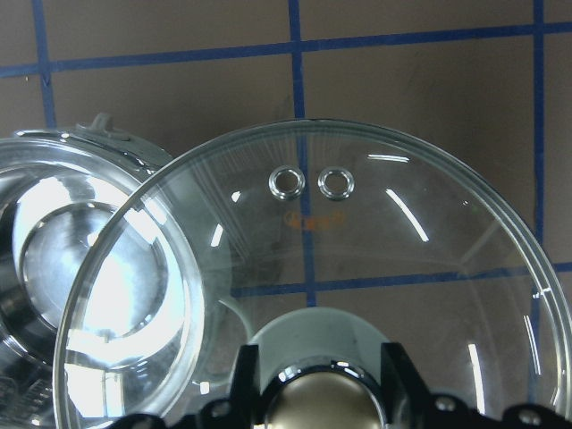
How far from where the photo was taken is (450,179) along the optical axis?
202 millimetres

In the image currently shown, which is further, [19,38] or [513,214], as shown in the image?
[19,38]

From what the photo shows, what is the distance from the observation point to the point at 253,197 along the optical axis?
23.0 centimetres

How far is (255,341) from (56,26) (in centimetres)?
38.2

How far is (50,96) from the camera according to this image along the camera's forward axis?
0.397m

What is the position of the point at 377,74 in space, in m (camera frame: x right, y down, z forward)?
(0.083, -0.133, 0.400)

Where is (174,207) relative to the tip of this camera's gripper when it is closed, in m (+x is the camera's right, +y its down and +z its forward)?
(-0.071, -0.062, 0.052)

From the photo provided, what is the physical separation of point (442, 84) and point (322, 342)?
1.096ft

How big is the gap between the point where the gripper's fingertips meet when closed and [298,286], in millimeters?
237

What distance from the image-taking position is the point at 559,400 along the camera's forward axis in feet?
0.629

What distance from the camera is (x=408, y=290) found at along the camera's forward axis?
0.401 m

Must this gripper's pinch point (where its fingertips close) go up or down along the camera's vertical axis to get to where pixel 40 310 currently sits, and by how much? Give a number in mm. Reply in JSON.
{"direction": "down", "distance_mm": 30}

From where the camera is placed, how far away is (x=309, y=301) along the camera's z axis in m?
0.400

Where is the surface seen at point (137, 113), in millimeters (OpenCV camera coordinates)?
(-150, -95, 400)

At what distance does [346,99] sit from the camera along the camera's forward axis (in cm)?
40.2

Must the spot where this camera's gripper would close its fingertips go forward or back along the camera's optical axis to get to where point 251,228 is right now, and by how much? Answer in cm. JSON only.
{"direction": "forward", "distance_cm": 9.0}

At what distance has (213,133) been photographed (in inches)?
15.91

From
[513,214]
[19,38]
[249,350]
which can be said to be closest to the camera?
[249,350]

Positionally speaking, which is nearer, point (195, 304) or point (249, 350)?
point (249, 350)

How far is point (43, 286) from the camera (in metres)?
0.377

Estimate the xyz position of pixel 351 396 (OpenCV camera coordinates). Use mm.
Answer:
(19, 60, 133)

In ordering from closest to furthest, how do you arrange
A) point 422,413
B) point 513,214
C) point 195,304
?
1. point 422,413
2. point 513,214
3. point 195,304

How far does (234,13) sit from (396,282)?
0.989 feet

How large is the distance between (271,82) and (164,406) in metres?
0.291

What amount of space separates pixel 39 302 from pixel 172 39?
0.273 metres

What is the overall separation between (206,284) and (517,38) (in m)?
0.372

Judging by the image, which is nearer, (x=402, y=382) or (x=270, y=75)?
(x=402, y=382)
